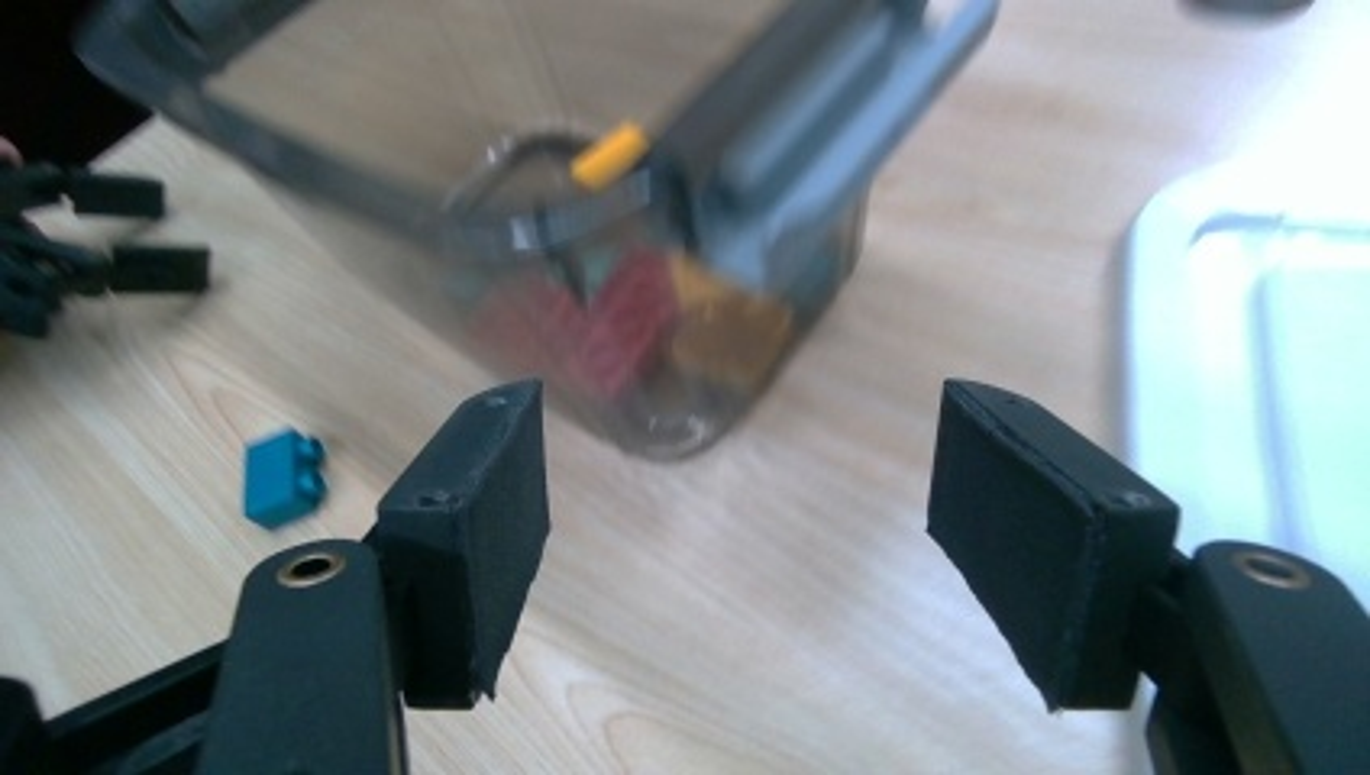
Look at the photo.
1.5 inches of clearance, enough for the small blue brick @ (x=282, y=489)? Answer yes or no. Yes
